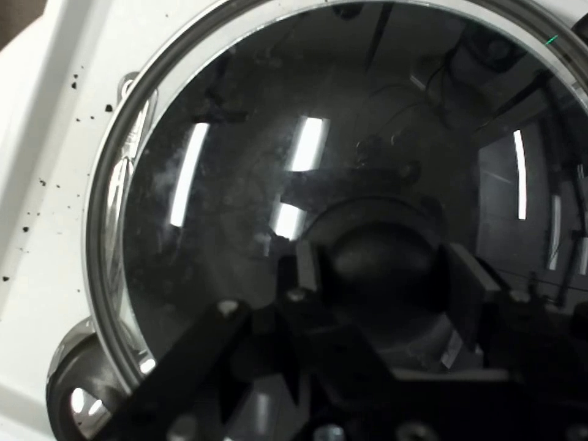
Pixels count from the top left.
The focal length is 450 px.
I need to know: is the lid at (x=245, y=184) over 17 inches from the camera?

No.

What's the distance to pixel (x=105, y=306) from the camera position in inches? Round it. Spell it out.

Nine inches.

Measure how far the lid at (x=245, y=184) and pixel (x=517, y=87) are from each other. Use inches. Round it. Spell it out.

Five inches.

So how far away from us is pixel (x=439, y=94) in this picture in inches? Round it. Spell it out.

Eight inches.

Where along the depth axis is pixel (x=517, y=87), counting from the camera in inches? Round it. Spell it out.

Eight inches.

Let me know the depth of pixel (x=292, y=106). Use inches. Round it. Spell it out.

Eight inches.

